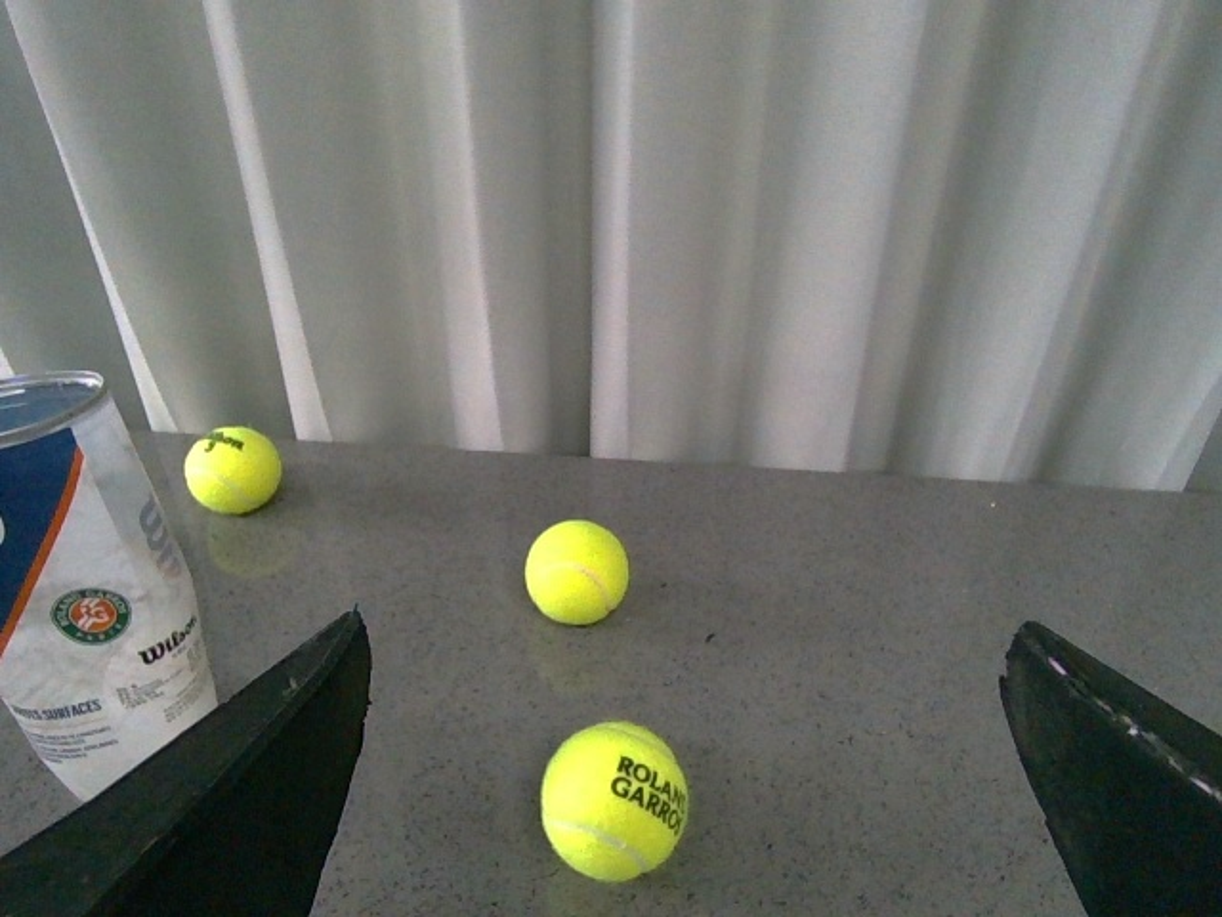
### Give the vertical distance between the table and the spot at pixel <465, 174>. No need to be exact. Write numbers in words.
twenty-five centimetres

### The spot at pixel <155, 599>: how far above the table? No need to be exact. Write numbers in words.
fourteen centimetres

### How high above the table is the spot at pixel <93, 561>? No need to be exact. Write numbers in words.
seventeen centimetres

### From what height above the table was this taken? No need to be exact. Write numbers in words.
thirty-four centimetres

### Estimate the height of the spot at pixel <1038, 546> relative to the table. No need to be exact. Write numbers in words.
zero centimetres

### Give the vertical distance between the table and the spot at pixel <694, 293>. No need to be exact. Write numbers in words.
sixteen centimetres

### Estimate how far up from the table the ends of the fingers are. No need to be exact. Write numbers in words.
twenty-eight centimetres

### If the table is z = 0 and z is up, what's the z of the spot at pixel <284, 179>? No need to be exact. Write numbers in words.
twenty-four centimetres

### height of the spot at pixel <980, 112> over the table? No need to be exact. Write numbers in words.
thirty centimetres

